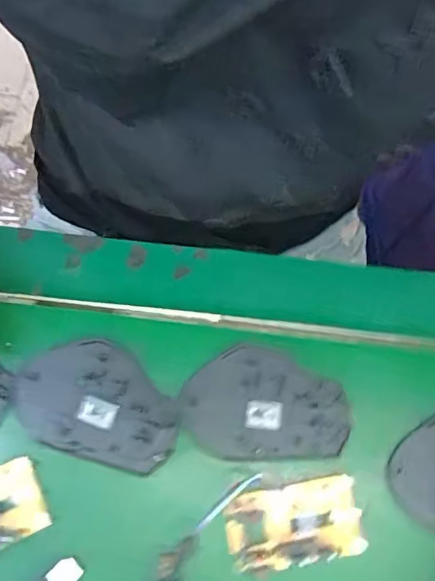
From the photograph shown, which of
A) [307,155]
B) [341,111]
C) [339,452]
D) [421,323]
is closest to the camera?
[341,111]

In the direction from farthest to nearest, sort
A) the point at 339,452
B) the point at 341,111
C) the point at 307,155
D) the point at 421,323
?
the point at 421,323 > the point at 339,452 > the point at 307,155 > the point at 341,111

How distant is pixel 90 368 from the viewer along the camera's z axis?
34.3 cm

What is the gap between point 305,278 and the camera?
1.240ft

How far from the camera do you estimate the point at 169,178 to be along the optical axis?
0.37 metres

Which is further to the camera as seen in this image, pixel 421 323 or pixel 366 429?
pixel 421 323

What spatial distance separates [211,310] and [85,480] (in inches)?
5.43

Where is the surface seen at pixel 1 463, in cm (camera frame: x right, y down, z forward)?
(-13.7, 10.9, 32.0)

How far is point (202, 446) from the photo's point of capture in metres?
0.33

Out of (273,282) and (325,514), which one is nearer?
(325,514)

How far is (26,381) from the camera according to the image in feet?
1.10

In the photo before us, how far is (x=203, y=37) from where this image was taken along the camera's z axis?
8.35 inches

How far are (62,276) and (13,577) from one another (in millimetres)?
189

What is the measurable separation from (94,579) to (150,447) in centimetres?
8.2

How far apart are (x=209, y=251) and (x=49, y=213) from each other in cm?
21.8

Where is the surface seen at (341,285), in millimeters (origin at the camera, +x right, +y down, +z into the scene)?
(94, -4, 380)

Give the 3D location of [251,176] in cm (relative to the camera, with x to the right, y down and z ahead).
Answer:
(2.3, -7.6, 32.9)

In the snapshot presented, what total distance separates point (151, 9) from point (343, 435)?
0.894ft

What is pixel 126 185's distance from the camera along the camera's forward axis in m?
0.40

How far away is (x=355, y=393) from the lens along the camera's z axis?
0.34 meters

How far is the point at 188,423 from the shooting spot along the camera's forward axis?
1.099 ft

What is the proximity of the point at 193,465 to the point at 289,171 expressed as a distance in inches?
7.75
